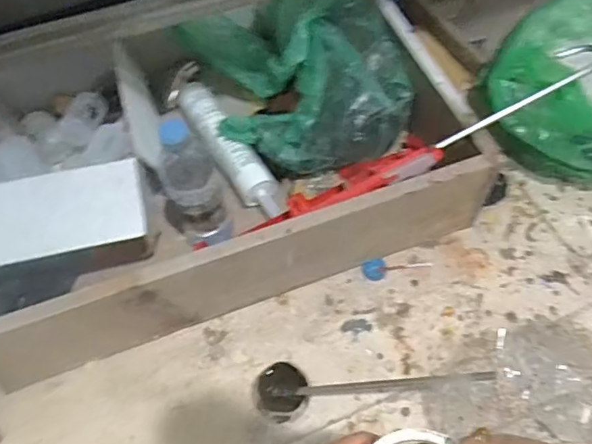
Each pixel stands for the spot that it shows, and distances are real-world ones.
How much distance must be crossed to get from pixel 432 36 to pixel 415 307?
478mm

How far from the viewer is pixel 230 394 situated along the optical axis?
0.62 m

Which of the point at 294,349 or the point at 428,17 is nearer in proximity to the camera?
the point at 294,349

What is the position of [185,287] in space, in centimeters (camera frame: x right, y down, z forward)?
(-11.9, 7.1, 57.3)

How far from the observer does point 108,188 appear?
60.5 cm

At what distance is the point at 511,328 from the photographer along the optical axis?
655mm

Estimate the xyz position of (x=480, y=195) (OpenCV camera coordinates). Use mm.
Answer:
(226, -32, 649)

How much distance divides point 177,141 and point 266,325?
262 millimetres

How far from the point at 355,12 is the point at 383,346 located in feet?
1.48

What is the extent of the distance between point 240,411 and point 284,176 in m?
0.31

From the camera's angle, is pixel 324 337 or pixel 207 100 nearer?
pixel 324 337

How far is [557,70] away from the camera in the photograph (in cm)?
69.3

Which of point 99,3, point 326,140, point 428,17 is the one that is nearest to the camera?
point 326,140

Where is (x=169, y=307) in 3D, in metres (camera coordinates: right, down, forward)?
(-0.144, 0.097, 0.605)

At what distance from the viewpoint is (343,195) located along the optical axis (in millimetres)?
602

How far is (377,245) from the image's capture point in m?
0.67

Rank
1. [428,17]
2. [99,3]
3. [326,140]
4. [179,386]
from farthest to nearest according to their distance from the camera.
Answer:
1. [428,17]
2. [99,3]
3. [326,140]
4. [179,386]

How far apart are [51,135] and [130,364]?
344 mm

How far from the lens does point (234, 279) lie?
603 millimetres

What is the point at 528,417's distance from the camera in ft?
1.98

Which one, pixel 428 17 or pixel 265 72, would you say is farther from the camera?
pixel 428 17

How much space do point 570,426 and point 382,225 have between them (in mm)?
304

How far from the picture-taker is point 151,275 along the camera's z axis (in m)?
0.55
